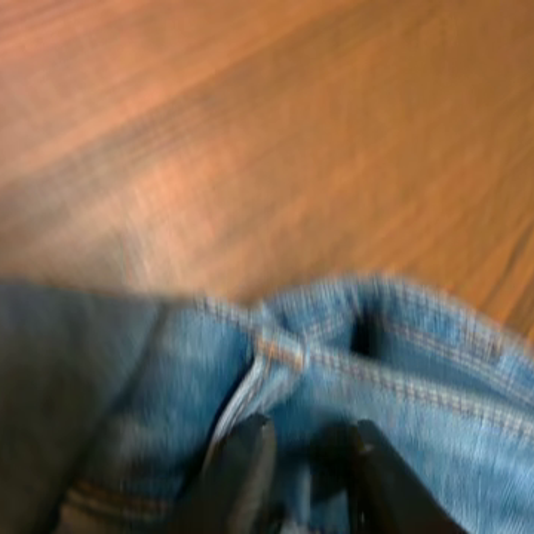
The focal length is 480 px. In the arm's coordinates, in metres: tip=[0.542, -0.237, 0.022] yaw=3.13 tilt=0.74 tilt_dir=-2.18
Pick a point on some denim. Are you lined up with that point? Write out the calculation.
Denim: at (104, 386)
Going straight down, the gripper lands at: (259, 418)
Error right in the image ≈ -0.035 m
Error up in the image ≈ 0.009 m
Image right, in the arm's axes = (cos(yaw), sin(yaw)) = (cos(3.13), sin(3.13)) = (-1.000, 0.012)
Image up, in the arm's axes = (-sin(yaw), cos(yaw)) = (-0.012, -1.000)
Move = error right · image right + error up · image up = -0.035 · (-1.000, 0.012) + 0.009 · (-0.012, -1.000) = (0.035, -0.009) m
New position = tip + move = (0.542, -0.237) + (0.035, -0.009) = (0.577, -0.246) m
Distance to move = √(0.035² + (-0.009)²) = 0.036 m
Lined up (within 0.02 m)? 0.036 ≥ 0.02, so no
